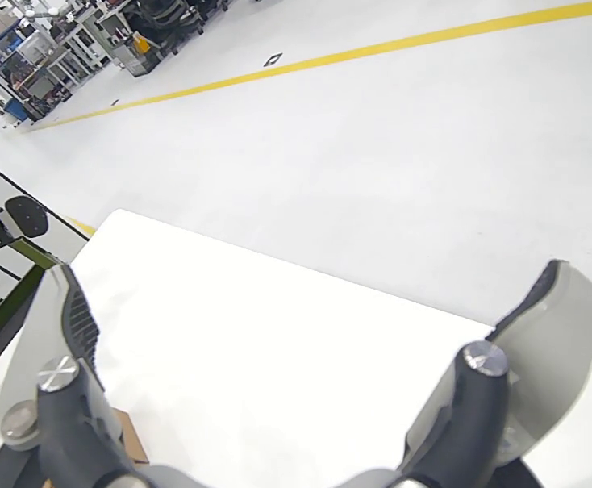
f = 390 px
**Question:** Using depth, how far is the spot at pixel [172, 377] from the spot at pixel [281, 100] in meters? Digits only.
**Answer:** 2.01

**Question:** How far does the spot at pixel [13, 59] lie from the point of view of this shot in meters? Digits only.
**Answer:** 4.74

**Question:** Distance between the spot at pixel [10, 264] and the spot at pixel [327, 56] please
[meters] Digits only.
**Answer:** 1.93

**Question:** I want the one farther from the camera, the spot at pixel [281, 100] or the spot at pixel [172, 377].
**Answer:** spot at pixel [281, 100]

**Question:** the spot at pixel [554, 368] further from lens than the spot at pixel [10, 264]
Reply YES or NO.
**Answer:** NO.

**Question:** Is the spot at pixel [460, 208] in excess of 2.2m from the lens? Reply YES or NO.
**Answer:** NO.

**Question:** Please report the distance between the lens and the spot at pixel [327, 56]. [meters] Digits only.
**Answer:** 2.22

